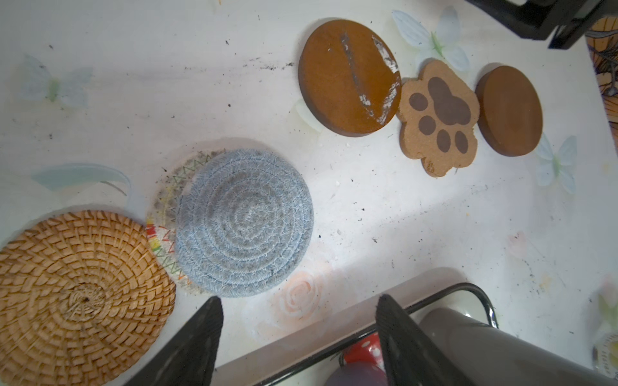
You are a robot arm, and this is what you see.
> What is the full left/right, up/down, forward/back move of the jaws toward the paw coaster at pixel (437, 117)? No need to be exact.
Right: 16 centimeters / up: 4 centimeters / forward: 19 centimeters
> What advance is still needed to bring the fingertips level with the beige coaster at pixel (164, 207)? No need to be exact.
About 7 centimeters
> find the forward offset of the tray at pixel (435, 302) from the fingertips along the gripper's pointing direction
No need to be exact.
About 8 centimeters
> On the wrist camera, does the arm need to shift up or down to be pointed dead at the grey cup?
Down
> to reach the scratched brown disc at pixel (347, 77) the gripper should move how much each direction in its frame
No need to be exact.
Right: 5 centimeters / up: 8 centimeters / forward: 17 centimeters
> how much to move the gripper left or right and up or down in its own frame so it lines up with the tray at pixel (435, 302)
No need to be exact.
Right: 14 centimeters / down: 11 centimeters
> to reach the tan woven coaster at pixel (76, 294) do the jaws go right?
No
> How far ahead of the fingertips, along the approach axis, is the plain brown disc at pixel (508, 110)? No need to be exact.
About 22 centimeters
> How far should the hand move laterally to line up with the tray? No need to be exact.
Right: 14 centimeters
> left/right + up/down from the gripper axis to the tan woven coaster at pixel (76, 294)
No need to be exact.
Left: 15 centimeters / down: 4 centimeters
